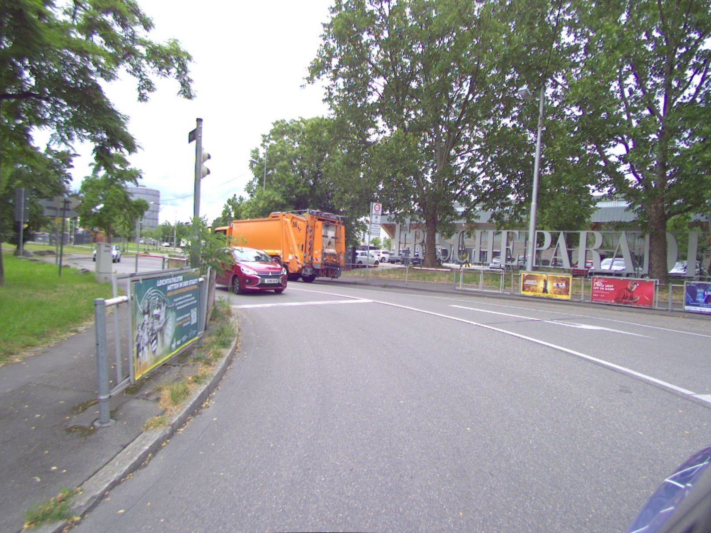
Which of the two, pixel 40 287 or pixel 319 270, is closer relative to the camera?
pixel 40 287

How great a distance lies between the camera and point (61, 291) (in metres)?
9.47

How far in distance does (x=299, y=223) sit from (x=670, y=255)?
16316mm

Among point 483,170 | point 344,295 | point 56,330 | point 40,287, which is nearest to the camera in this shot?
point 56,330

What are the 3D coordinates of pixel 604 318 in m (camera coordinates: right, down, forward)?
(5.86, 1.18, 10.90)

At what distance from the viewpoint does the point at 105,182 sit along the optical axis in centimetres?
5424

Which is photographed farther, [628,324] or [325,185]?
[325,185]

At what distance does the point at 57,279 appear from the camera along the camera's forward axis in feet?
37.0

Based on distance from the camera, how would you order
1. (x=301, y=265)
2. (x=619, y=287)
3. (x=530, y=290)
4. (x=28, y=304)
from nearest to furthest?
(x=28, y=304) < (x=619, y=287) < (x=530, y=290) < (x=301, y=265)

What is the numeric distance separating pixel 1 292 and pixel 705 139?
20.2 m

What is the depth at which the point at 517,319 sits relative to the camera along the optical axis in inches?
389

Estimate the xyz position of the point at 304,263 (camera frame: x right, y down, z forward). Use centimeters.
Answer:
(-245, -15, 2079)

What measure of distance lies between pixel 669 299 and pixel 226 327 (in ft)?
56.3

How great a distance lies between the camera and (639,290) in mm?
15769

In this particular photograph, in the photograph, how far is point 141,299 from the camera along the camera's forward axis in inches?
156

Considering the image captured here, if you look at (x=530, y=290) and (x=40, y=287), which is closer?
(x=40, y=287)

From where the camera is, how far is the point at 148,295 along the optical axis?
162 inches

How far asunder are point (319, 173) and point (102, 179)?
32.1 meters

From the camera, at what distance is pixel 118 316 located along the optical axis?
12.3 ft

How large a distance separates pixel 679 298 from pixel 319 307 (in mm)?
14155

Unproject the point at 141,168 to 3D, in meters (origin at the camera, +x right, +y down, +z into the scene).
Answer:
(-29.37, -12.90, 58.36)

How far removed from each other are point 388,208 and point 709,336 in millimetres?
23005

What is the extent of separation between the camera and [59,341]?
18.1ft
